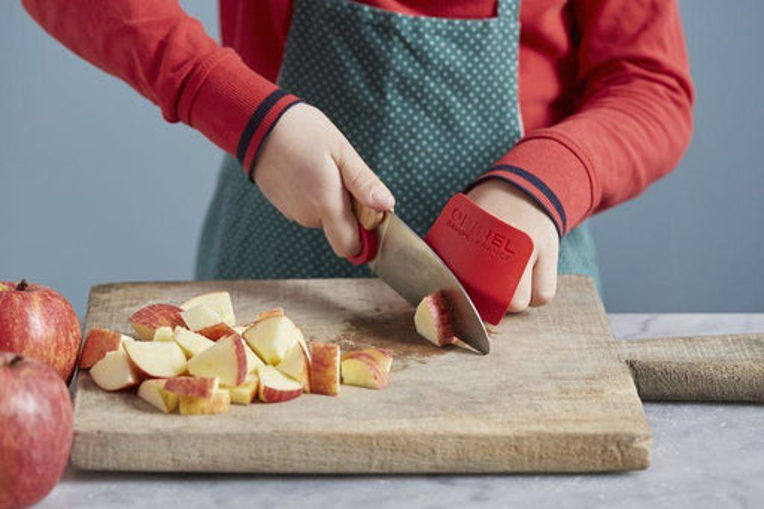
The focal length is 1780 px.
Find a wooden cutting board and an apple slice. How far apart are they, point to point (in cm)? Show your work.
Wooden cutting board: at (399, 424), depth ≈ 91.8 cm
Apple slice: at (157, 358), depth ≈ 95.3 cm
Difference in the image plane ≈ 13.3 cm
Depth difference = 95.3 - 91.8 = 3.5 cm
Straight-line distance = √(difference in the image plane² + depth difference²) = √(13.3² + 3.5²) = 13.8 cm
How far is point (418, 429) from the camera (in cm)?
91.5
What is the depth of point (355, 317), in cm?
106.9
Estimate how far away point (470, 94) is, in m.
1.192
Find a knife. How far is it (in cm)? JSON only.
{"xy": [415, 270], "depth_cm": 105.7}
